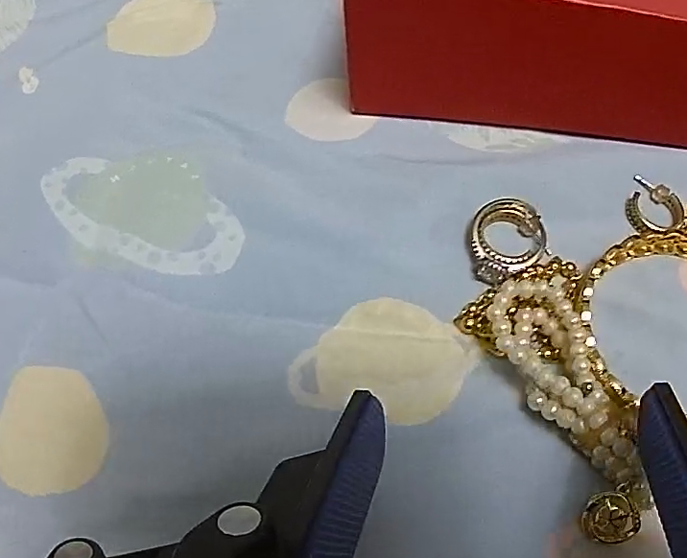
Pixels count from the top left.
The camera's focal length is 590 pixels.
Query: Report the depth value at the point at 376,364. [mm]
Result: 139 millimeters from the camera.
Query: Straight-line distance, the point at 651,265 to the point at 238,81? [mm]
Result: ~143 millimeters
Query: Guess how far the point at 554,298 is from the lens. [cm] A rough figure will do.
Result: 14 centimeters or so.
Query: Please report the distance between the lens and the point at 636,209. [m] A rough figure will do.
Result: Roughly 0.15 meters from the viewpoint.
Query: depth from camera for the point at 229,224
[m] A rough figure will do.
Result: 0.16 meters or so.
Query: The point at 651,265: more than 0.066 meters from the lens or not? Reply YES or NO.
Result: YES
